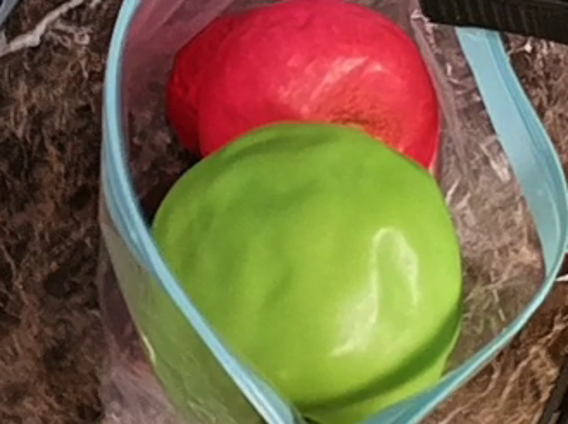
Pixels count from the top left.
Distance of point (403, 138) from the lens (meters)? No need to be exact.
0.16 meters

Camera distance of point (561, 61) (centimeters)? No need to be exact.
42 centimeters

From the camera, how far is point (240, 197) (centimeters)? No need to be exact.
12 centimeters

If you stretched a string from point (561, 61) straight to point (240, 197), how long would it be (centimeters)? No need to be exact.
39 centimeters

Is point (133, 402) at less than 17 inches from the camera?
yep

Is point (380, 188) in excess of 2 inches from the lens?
yep

